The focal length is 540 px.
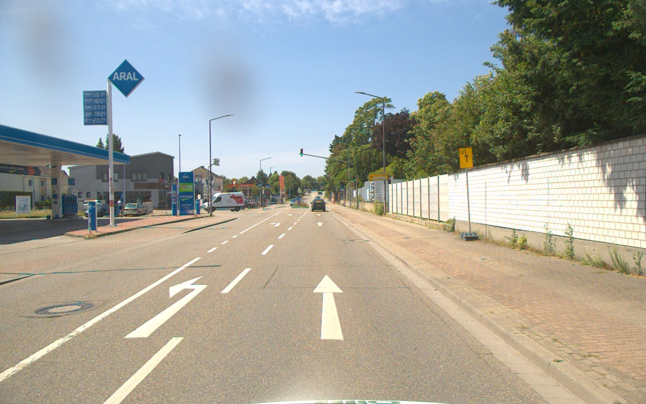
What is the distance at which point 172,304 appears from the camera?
26.0ft

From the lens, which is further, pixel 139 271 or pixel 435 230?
pixel 435 230

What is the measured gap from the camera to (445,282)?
928 cm

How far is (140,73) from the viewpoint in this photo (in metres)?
31.2

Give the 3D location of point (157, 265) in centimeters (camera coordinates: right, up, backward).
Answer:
(-413, -154, -1317)

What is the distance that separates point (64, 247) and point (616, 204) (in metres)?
17.7

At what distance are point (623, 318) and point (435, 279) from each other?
3761 mm

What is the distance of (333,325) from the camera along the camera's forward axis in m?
6.70

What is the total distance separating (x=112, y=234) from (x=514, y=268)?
68.4 feet

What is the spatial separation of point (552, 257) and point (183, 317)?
8.47 metres

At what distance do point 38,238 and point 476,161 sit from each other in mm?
19513

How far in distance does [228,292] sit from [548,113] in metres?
7.97

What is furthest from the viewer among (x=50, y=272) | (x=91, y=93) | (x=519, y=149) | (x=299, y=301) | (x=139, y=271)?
(x=91, y=93)

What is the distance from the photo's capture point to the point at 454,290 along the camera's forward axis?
27.9 ft

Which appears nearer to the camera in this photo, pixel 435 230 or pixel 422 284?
pixel 422 284

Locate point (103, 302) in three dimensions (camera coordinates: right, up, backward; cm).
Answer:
(-344, -152, -832)

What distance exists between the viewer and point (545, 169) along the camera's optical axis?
13.0 m

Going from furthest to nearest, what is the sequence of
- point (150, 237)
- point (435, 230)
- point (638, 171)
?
point (150, 237) → point (435, 230) → point (638, 171)

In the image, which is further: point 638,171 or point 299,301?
point 638,171

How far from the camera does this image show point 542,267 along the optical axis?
10458 mm

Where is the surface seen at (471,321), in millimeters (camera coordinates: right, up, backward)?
(1810, -1477, -6876)

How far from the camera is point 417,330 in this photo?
629 cm

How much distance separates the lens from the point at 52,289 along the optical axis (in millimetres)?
9795
